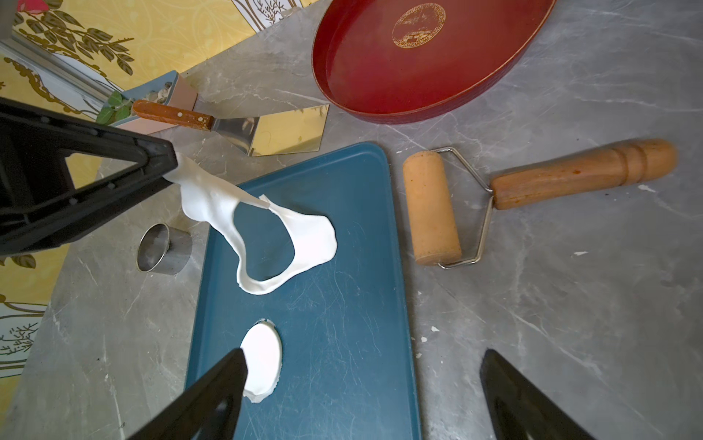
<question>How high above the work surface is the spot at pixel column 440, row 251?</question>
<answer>3.8 centimeters</answer>
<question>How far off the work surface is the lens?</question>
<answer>24.4 centimeters</answer>
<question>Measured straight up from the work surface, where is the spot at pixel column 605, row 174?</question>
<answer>2.6 centimeters</answer>
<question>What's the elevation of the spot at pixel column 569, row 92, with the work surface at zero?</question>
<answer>0.0 centimeters</answer>
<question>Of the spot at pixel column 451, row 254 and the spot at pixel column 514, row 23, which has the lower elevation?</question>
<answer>the spot at pixel column 514, row 23</answer>
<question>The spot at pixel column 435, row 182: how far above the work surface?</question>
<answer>3.8 centimeters</answer>
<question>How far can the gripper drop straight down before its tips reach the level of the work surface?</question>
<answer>14.5 centimeters</answer>
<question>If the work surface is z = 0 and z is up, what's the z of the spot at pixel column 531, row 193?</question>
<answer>2.5 centimeters</answer>
